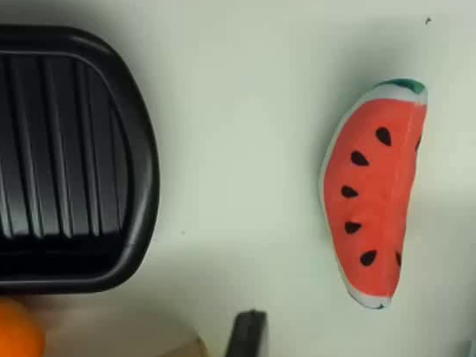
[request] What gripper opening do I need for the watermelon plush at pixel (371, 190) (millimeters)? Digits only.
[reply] 55
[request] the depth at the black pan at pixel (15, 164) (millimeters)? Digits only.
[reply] 373
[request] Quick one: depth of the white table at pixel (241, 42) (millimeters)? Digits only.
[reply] 368
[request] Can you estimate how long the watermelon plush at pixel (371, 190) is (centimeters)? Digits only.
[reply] 12.9
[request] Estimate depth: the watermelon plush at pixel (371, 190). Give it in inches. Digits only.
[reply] 14.7
